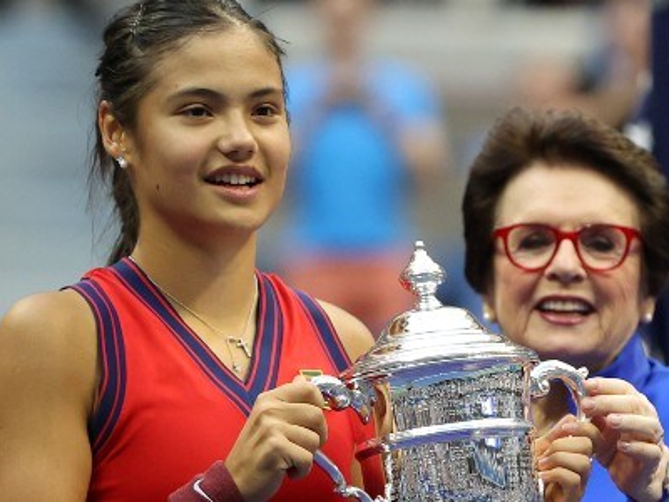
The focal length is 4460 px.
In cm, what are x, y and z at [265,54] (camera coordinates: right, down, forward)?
(-9, -26, 585)

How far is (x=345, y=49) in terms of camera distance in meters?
15.1

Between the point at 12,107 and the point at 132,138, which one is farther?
the point at 12,107

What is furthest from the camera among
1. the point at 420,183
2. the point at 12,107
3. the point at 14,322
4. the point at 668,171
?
the point at 12,107

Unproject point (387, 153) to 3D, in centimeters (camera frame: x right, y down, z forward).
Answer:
(18, -33, 1515)

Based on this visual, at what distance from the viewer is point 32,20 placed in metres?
18.1

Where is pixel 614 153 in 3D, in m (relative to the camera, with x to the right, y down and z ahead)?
(0.44, -0.16, 7.07)

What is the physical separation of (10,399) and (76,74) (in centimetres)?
1234

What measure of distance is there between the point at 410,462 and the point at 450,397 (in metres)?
0.10

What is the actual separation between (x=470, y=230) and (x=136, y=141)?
58.0 inches

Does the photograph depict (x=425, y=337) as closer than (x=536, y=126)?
Yes

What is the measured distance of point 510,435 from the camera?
5.61 m

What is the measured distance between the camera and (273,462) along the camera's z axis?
5.34 meters

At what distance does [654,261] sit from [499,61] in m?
11.0

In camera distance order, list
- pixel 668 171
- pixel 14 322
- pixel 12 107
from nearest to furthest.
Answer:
1. pixel 14 322
2. pixel 668 171
3. pixel 12 107

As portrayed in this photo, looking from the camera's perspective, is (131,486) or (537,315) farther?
(537,315)

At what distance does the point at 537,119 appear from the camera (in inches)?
283

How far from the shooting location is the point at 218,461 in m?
5.60

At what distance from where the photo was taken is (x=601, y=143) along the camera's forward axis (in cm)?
709

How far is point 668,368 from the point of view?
23.5ft

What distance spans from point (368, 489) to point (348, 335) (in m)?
0.31

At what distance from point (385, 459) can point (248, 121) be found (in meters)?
0.47

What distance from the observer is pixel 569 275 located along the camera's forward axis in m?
6.82
